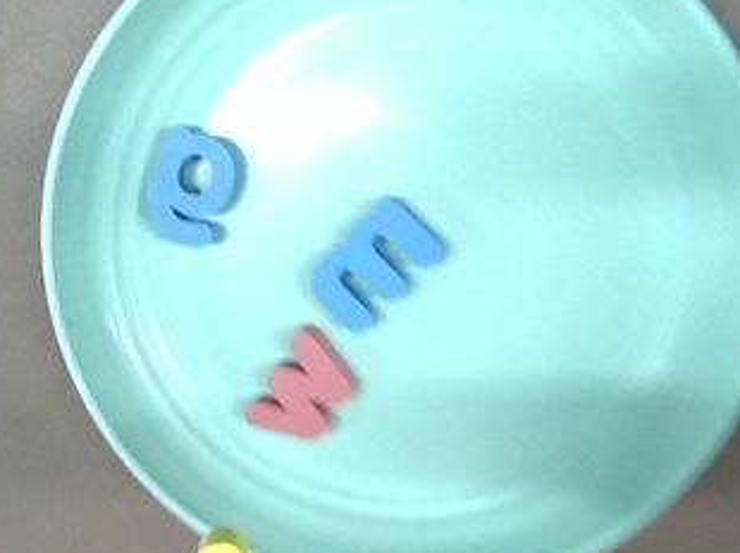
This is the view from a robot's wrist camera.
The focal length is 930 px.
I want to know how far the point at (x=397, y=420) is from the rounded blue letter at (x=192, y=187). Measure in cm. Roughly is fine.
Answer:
That's roughly 9 cm.
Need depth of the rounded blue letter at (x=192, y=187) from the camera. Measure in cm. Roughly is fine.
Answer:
Approximately 27 cm.
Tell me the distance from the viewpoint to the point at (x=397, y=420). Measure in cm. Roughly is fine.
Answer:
It's roughly 28 cm from the lens.
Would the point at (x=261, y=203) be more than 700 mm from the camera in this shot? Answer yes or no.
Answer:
No
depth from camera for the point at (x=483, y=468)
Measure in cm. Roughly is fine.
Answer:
Roughly 28 cm.
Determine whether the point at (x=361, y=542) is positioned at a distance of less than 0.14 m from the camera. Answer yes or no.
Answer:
No
